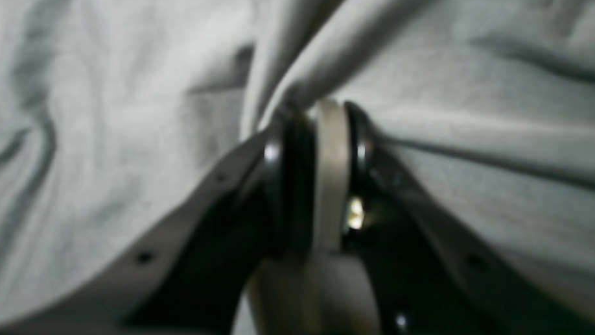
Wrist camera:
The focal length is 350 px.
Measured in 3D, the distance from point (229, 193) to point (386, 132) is fifty-five millimetres.
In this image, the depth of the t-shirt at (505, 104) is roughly one hundred six millimetres.
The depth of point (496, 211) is one hundred five millimetres.
